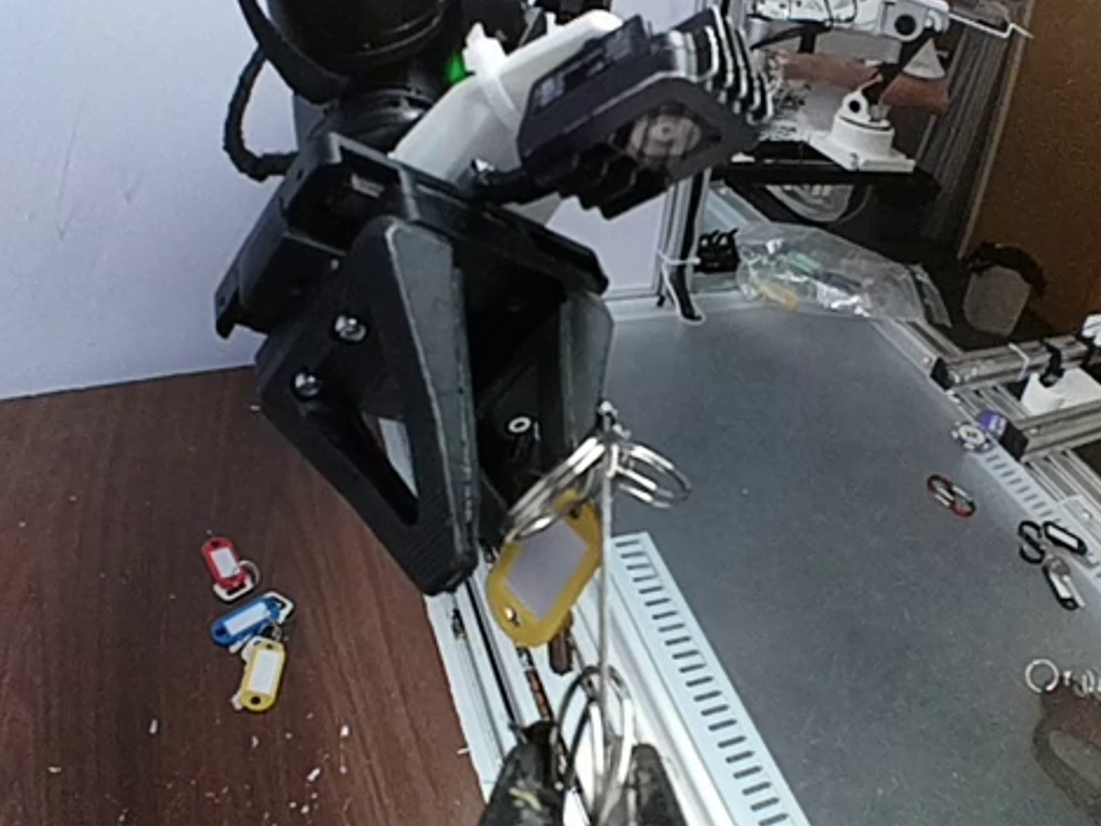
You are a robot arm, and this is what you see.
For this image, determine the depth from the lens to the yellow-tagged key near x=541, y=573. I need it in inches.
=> I'd say 6.4 in.
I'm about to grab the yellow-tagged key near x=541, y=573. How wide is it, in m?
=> My estimate is 0.019 m.
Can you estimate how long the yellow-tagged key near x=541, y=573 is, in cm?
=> Best guess, 3.2 cm.
